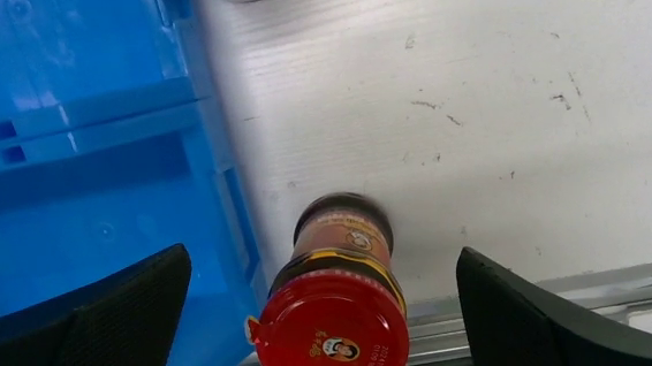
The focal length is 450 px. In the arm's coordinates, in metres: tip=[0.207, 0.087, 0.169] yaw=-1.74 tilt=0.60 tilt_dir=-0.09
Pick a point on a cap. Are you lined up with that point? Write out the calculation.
Cap: pixel (332, 341)
Spot straight below the gripper: (345, 162)
Offset right in the picture ~ 0.001 m
Offset up in the picture ~ -0.048 m
Picture right, in the arm's axes = (cos(yaw), sin(yaw)) = (cos(-1.74), sin(-1.74)) = (-0.168, -0.986)
Picture up, in the arm's axes = (-sin(yaw), cos(yaw)) = (0.986, -0.168)
Move = offset right * picture right + offset up * picture up = 0.001 * (-0.168, -0.986) + (-0.048) * (0.986, -0.168) = (-0.047, 0.007) m
Goal = tip + move = (0.207, 0.087) + (-0.047, 0.007) = (0.160, 0.094) m
Distance to move = sqrt((-0.047)**2 + 0.007**2) = 0.048 m
Lined up (within 0.02 m)? 0.048 >= 0.02, so no
